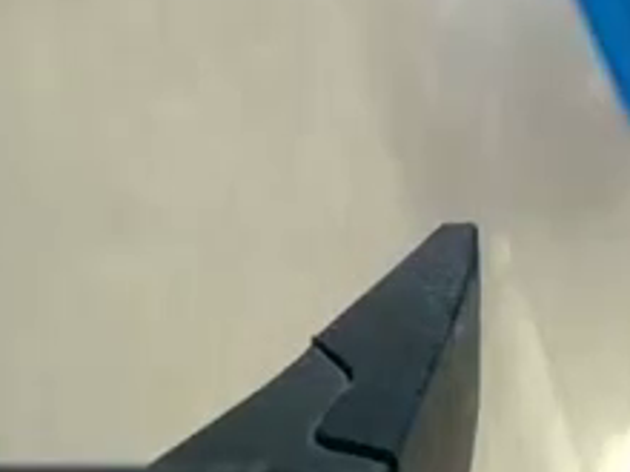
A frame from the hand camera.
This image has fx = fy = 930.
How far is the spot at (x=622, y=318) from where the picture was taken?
0.239 m

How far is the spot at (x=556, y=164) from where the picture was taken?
0.254 m

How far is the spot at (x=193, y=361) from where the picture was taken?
0.311 m

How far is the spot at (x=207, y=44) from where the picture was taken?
0.327 m

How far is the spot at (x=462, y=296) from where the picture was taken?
0.086 m

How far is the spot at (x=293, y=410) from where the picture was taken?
0.068 m

